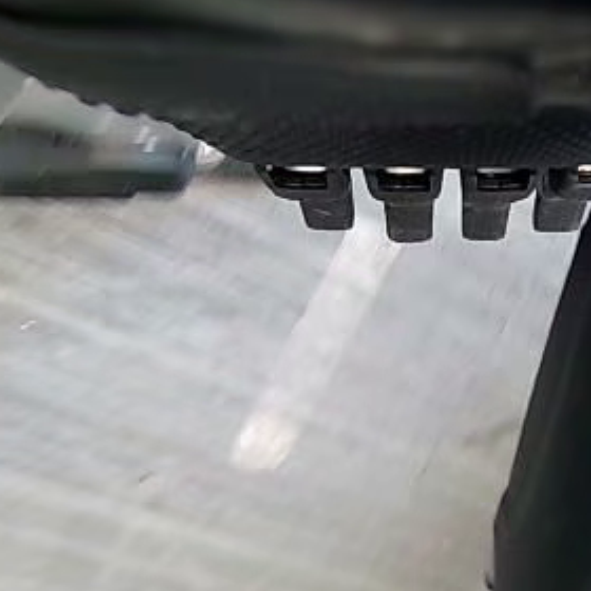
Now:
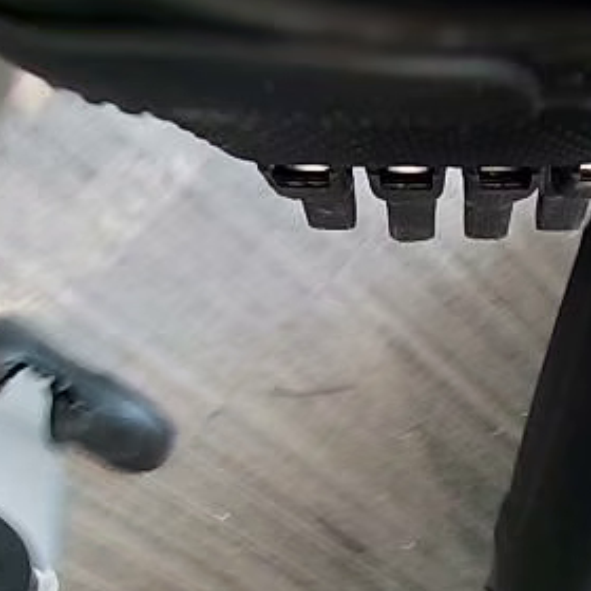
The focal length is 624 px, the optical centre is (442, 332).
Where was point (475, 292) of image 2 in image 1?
out of view
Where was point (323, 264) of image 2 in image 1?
[483, 345]
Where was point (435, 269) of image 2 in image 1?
hidden
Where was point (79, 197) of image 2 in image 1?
[289, 345]
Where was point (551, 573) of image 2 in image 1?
on the gripper
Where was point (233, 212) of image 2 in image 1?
[406, 323]
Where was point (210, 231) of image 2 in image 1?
[391, 343]
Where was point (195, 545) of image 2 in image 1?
[417, 589]
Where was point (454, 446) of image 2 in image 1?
out of view
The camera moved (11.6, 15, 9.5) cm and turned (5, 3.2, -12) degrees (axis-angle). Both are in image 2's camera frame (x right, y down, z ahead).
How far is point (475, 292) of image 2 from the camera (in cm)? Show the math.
Same point in image 1: out of view, so can't triangulate
Estimated depth ≈ 68.2 cm
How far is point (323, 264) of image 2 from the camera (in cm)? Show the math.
Same point in image 1: (483, 345)
Lens distortion: small
With the camera's turn undone = (483, 345) rotated by (-5, -3.2, 12) degrees = (439, 404)
Disparity in y = 404 − 264 = 140 px
Pixels from centre = 404 − 332 = 72 px
Depth = (focal length × move down − pixels from centre × move ahead) ÷ disparity = (624 × 15 − 72 × 9.5) ÷ 140 = (9360 − 684) ÷ 140 = 8676 ÷ 140 = 62.0 cm
